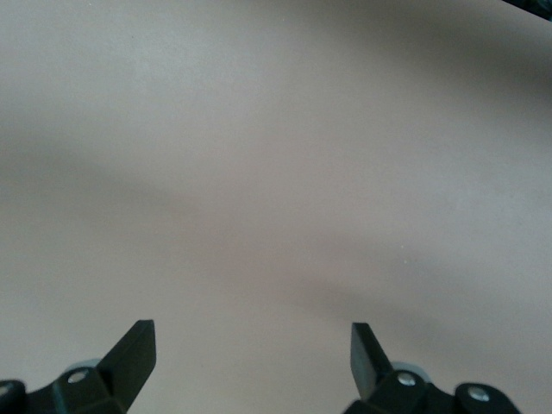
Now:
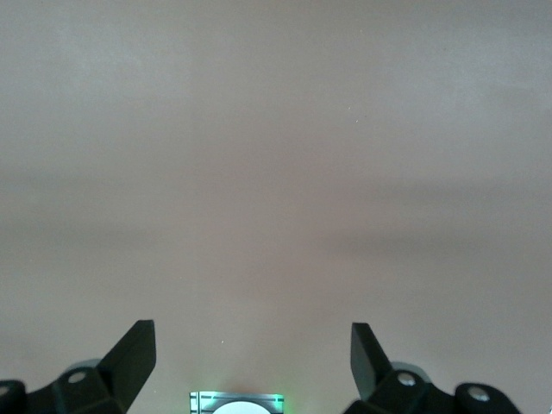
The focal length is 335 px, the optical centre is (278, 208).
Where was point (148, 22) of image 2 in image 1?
[230, 91]
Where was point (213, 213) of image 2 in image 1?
[221, 299]
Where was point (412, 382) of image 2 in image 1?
on the gripper
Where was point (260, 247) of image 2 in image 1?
[257, 351]
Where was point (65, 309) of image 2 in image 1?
[22, 339]
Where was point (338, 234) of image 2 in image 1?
[344, 367]
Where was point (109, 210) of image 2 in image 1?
[113, 257]
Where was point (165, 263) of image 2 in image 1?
hidden
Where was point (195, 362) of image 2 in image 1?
out of view
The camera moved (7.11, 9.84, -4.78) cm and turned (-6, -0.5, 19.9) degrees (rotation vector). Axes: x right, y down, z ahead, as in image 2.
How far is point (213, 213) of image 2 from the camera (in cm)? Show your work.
In image 1: (221, 299)
Lens distortion: small
With the camera's turn undone = (221, 299) rotated by (6, 0.5, -19.9) degrees = (253, 276)
Shift in y = 276 - 213 = 63 px
Pixels from centre = 276 - 208 = 68 px
Depth = (focal length * move down - pixels from centre * move ahead) / shift = (335 * 9.84 - 68 * (-4.78)) / 63 = (3296.4 - (-325.04)) / 63 = 3621.44 / 63 = 57.5 cm
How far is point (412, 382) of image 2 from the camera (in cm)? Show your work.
In image 1: it moves with the camera, so can't triangulate
Depth ~ 10.2 cm
